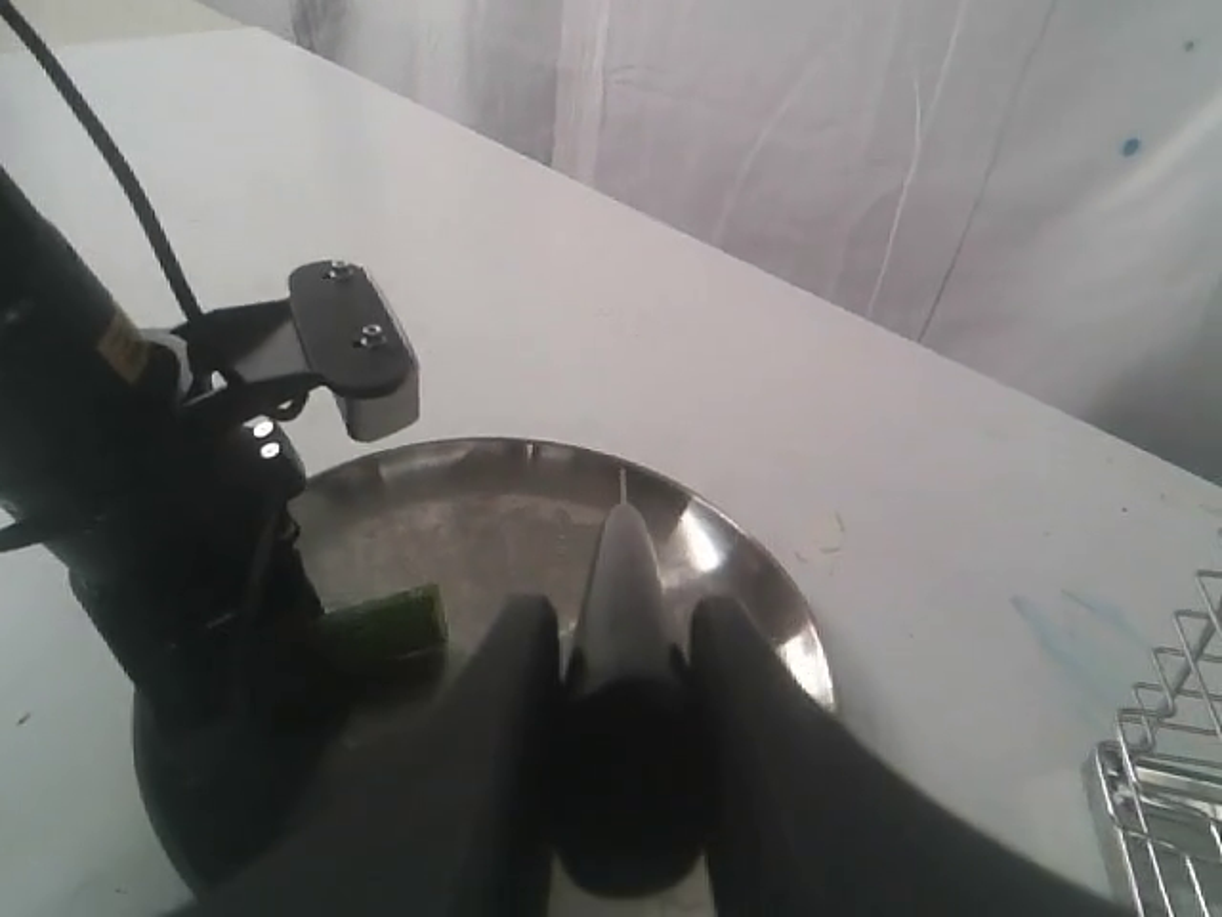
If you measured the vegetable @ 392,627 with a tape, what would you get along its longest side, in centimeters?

Looks like 4.4 centimeters.

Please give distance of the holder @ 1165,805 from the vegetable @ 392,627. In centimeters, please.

About 31.9 centimeters apart.

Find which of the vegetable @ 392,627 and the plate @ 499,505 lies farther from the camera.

I think the plate.

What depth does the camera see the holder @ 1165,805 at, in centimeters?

Somewhere near 38.5 centimeters.

